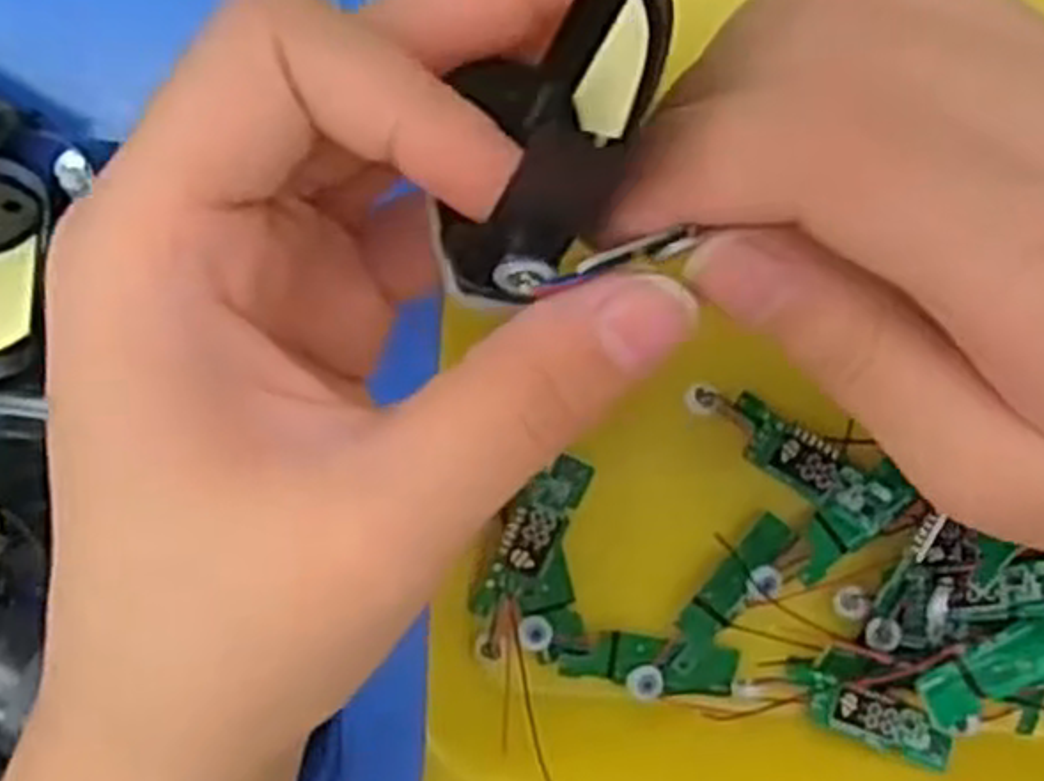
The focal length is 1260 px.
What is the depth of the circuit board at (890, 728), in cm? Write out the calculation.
Edges: (808, 696), (954, 748)
True span ≈ 3.6 cm
Span in pixels = √((954 - 808)² + (748 - 696)²) = 155 px
Distance = focal length × true span / span in pixels = 1260 × 3.6 / 155 = 29.3 cm
